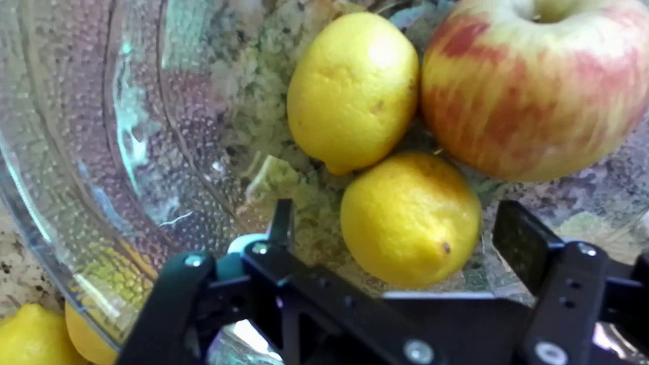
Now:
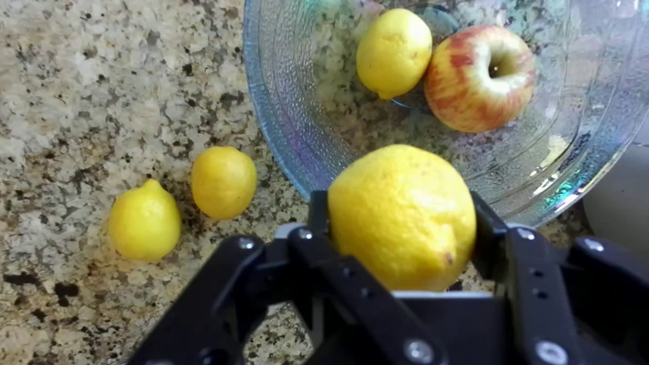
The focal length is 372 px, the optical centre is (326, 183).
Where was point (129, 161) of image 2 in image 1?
[9, 267]
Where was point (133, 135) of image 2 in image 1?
[6, 234]
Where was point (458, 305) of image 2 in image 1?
on the gripper
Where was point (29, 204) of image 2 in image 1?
out of view
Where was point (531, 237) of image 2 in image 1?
on the gripper
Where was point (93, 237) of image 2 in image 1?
out of view
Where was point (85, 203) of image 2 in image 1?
out of view
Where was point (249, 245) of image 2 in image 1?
on the gripper
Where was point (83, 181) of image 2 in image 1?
out of view
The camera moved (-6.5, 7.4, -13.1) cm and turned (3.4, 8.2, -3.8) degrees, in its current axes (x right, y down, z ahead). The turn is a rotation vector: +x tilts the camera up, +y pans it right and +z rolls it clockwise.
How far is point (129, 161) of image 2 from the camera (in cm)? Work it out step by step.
Match in image 1: (9, 267)
Lens distortion: small
Without the rotation = (9, 267) rotated by (-3.4, -8.2, 3.8) degrees = (-110, 279)
Disparity in x = -110 - 129 = -239 px
Pixels from centre = -110 - 326 = -436 px
Depth = (focal length * move right - pixels from centre * move ahead) / disparity = (372 * (-6.5) - (-436) * (-13.1)) / (-239) = (-2418 - 5711.6) / (-239) = -8129.6 / (-239) = 34.0 cm
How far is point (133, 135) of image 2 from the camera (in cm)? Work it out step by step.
Match in image 1: (6, 234)
Lens distortion: small
Without the rotation = (6, 234) rotated by (-3.4, -8.2, 3.8) degrees = (-108, 240)
Disparity in x = -108 - 133 = -241 px
Pixels from centre = -108 - 326 = -434 px
Depth = (focal length * move right - pixels from centre * move ahead) / disparity = (372 * (-6.5) - (-434) * (-13.1)) / (-241) = (-2418 - 5685.4) / (-241) = -8103.4 / (-241) = 33.6 cm
